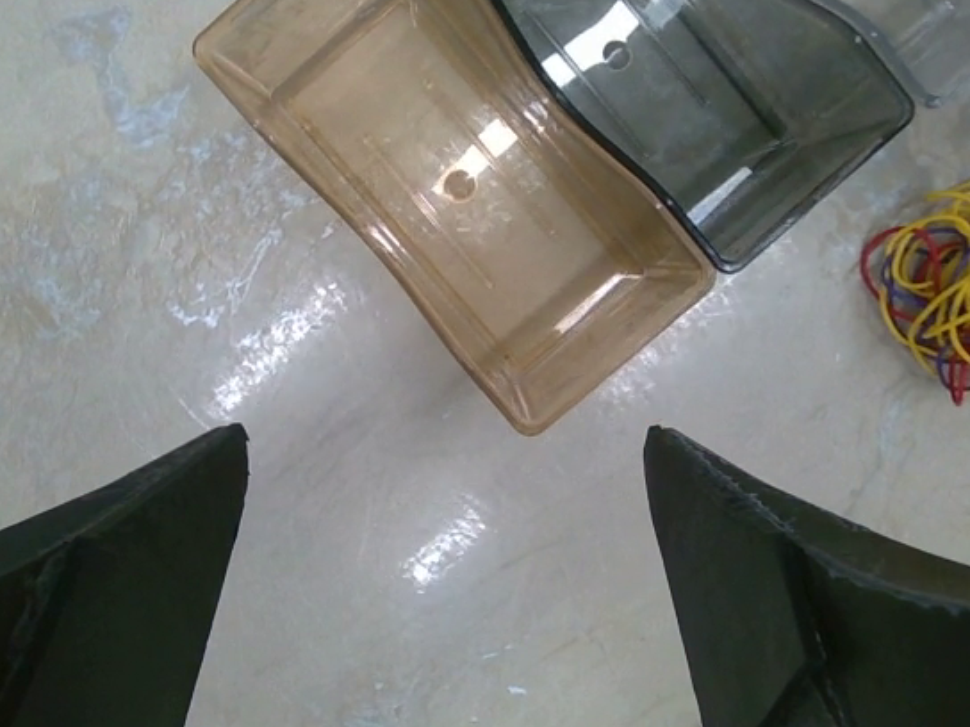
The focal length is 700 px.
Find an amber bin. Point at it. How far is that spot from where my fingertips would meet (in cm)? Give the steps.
Where the fingertips would meet: at (443, 439), depth ≈ 14.8 cm
Amber bin: at (369, 59), depth ≈ 27.1 cm
Ahead = object depth - fingertip depth = 27.1 - 14.8 = 12.3 cm
Right of the fingertips ≈ -3.6 cm
Down from the fingertips ≈ -12.8 cm
Distance = sqrt(ahead^2 + right^2 + down^2) = sqrt(12.3^2 + (-3.6)^2 + (-12.8)^2) = 18.1 cm
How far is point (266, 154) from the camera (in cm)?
27.3
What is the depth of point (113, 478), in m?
0.283
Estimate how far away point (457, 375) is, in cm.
28.3
